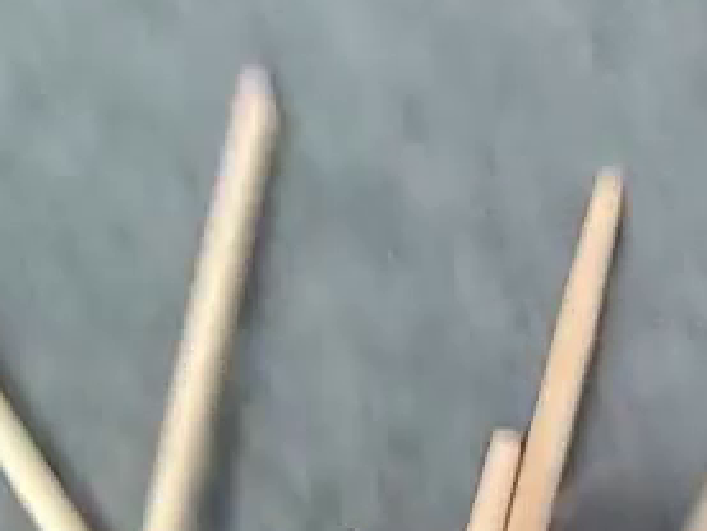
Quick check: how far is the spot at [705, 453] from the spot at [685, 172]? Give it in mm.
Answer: 41
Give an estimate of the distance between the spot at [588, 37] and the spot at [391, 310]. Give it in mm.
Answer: 51
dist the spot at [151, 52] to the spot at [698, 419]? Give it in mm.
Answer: 102
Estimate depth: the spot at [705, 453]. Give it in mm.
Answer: 152
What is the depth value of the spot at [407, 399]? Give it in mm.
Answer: 163
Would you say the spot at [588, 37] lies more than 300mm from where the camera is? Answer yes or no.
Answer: No.
